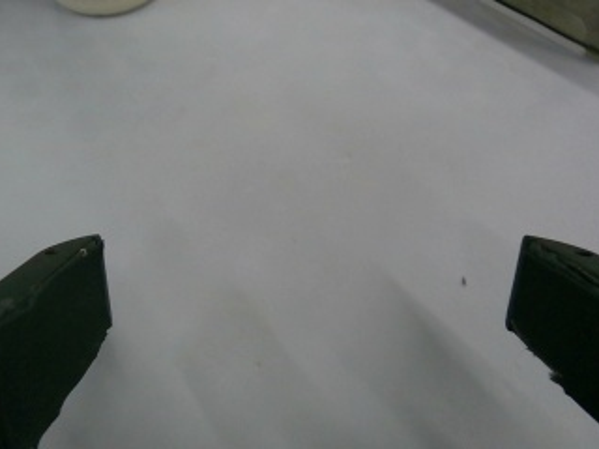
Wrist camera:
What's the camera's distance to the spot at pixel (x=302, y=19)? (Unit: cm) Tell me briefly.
The depth is 18.7 centimetres.

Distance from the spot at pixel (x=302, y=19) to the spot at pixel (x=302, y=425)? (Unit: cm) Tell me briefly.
Roughly 16.8 centimetres.

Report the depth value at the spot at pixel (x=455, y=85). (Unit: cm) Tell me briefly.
Maybe 17.1 centimetres.

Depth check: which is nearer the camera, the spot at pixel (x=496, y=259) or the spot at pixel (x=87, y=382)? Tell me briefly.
That's the spot at pixel (x=87, y=382).

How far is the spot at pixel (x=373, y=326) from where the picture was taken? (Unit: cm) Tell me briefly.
About 11.9 centimetres from the camera.

